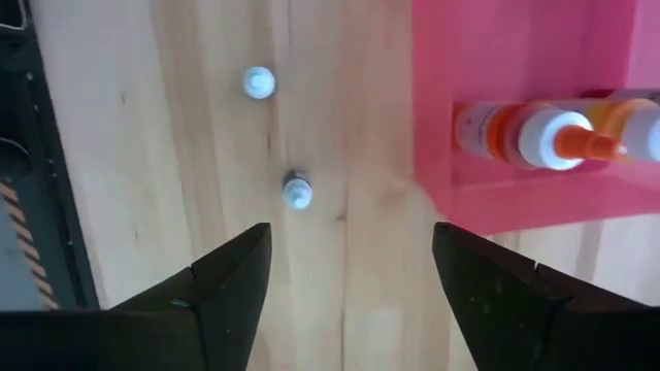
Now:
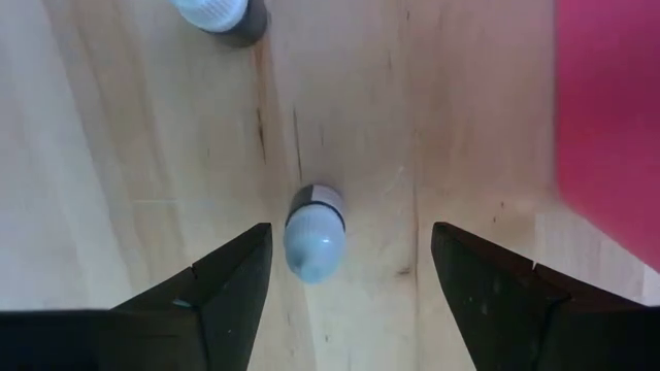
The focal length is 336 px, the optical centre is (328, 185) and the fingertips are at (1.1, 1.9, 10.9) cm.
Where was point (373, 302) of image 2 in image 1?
[322, 236]
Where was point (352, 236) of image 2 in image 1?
[312, 197]
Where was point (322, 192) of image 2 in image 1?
[300, 172]
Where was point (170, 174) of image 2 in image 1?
[218, 162]
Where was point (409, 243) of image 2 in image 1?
[343, 201]
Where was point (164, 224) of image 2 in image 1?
[211, 188]
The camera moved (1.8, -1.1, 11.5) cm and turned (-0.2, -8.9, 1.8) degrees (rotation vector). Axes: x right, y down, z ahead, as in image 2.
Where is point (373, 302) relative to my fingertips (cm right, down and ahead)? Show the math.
Same point in image 1: (322, 236)
Lens distortion: small
Without the rotation = (322, 236) rotated by (0.2, 8.9, -1.8) degrees = (376, 235)
Disparity in y = 235 - 302 = -67 px
Pixels from centre = 235 - 185 = 50 px
Depth = (focal length * move down - pixels from centre * move ahead) / disparity = (336 * (-1.1) - 50 * 11.5) / (-67) = (-369.6 - 575) / (-67) = -944.6 / (-67) = 14.1 cm
Right of the camera = (x - centre x) * depth / focal length = (373 - 328) * 14.1 / 336 = 1.9 cm
Down from the camera = (y - centre y) * depth / focal length = (302 - 185) * 14.1 / 336 = 4.9 cm
From the fingertips = (right, down, depth) - fingertips = (1.9, 4.9, 14.1) - (1.1, 1.9, 10.9) = (0.8, 3.0, 3.2) cm
If I closed now, would that point be between the fingertips? no
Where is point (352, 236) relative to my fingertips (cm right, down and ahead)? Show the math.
Same point in image 1: (312, 197)
Lens distortion: small
Without the rotation = (312, 197) rotated by (0.2, 8.9, -1.8) degrees = (365, 196)
Disparity in y = 196 - 236 = -40 px
Pixels from centre = 196 - 185 = 11 px
Depth = (focal length * move down - pixels from centre * move ahead) / disparity = (336 * (-1.1) - 11 * 11.5) / (-40) = (-369.6 - 126.5) / (-40) = -496.1 / (-40) = 12.4 cm
Right of the camera = (x - centre x) * depth / focal length = (352 - 328) * 12.4 / 336 = 0.9 cm
Down from the camera = (y - centre y) * depth / focal length = (236 - 185) * 12.4 / 336 = 1.9 cm
From the fingertips = (right, down, depth) - fingertips = (0.9, 1.9, 12.4) - (1.1, 1.9, 10.9) = (-0.2, 0.0, 1.5) cm
If I closed now, would that point be between the fingertips? maybe
